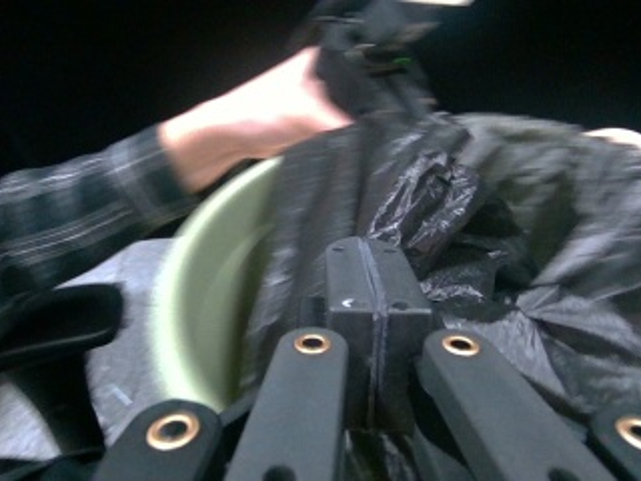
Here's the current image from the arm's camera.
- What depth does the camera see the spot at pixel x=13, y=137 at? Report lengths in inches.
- 43.2 in or so.
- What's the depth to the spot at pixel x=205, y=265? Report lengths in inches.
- Estimated at 8.0 in.
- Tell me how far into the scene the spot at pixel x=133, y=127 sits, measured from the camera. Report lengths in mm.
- That's 1128 mm.
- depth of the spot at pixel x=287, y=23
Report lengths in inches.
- Around 40.5 in.
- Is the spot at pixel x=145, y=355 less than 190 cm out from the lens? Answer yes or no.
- Yes
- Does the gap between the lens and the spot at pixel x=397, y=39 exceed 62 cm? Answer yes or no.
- No
